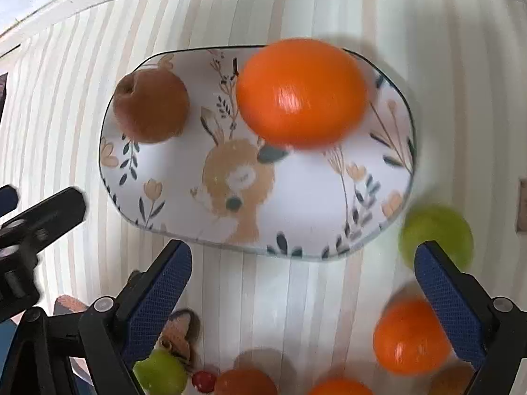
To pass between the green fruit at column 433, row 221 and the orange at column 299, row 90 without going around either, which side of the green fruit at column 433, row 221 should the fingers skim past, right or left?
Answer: left
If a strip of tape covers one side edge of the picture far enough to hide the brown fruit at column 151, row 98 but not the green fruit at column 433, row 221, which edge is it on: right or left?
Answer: left
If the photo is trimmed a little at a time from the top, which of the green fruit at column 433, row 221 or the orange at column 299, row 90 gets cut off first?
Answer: the orange
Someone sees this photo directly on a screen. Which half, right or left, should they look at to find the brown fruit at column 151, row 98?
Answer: left
